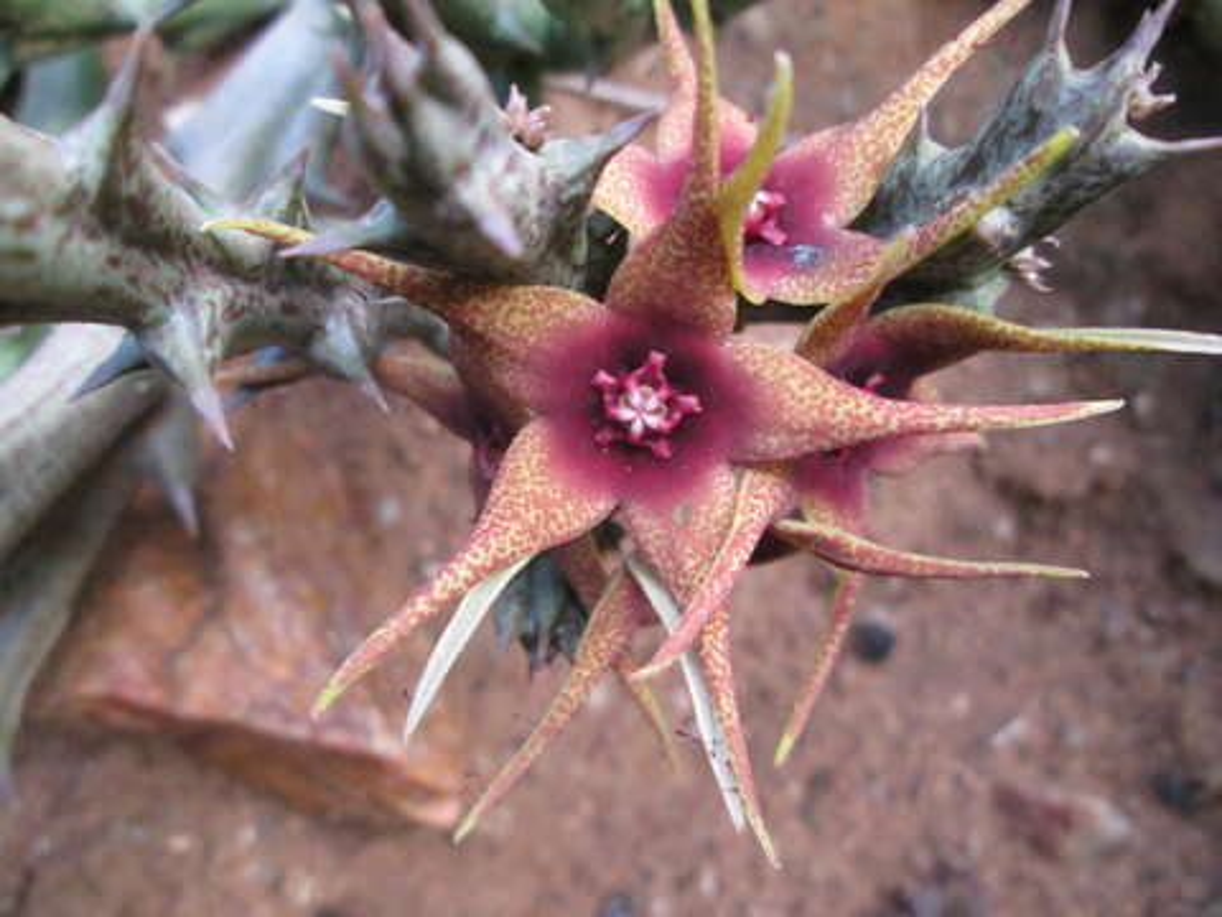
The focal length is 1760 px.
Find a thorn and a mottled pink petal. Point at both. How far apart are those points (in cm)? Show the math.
Thorn: pixel (110, 120), depth ≈ 19.2 cm
Mottled pink petal: pixel (859, 413), depth ≈ 19.7 cm
Gap across the image ≈ 8.8 cm
Depth gap = 19.7 − 19.2 = 0.5 cm
Distance = √(gap across the image² + depth gap²) = √(8.8² + 0.5²) = 8.8 cm
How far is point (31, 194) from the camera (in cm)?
18.7
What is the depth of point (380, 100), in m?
0.174
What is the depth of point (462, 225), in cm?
18.4
